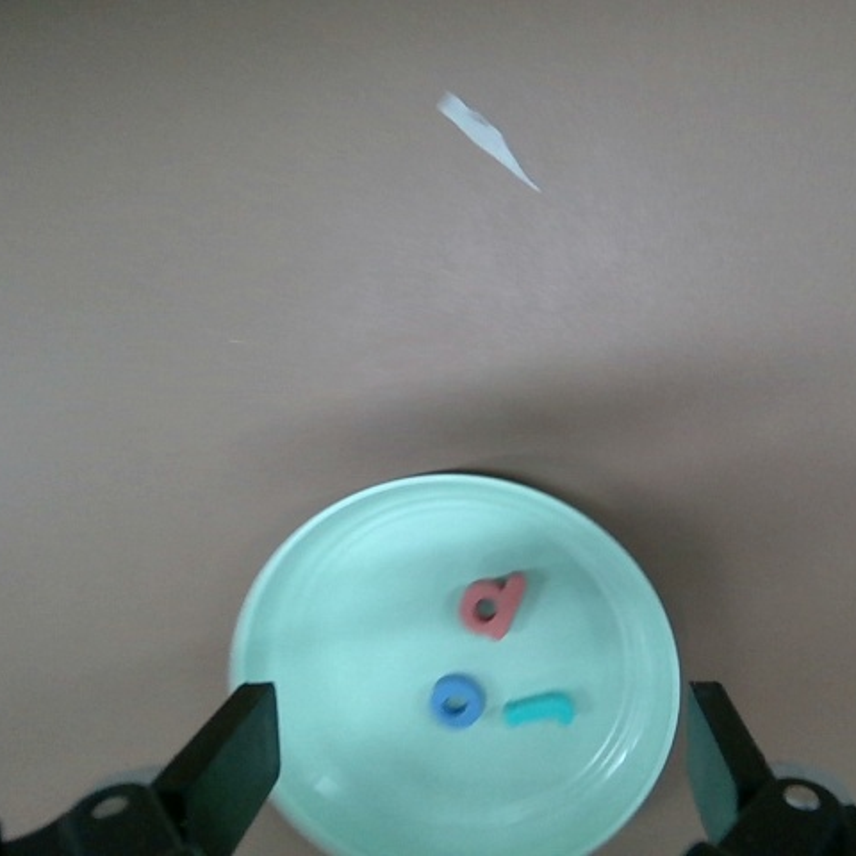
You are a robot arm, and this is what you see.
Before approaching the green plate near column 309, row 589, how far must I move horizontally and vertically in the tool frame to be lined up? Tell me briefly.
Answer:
Move the gripper 0.09 m left and 0.02 m down.
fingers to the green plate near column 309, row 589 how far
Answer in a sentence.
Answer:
Measured at the fingertips, my distance to the green plate near column 309, row 589 is 0.17 m.
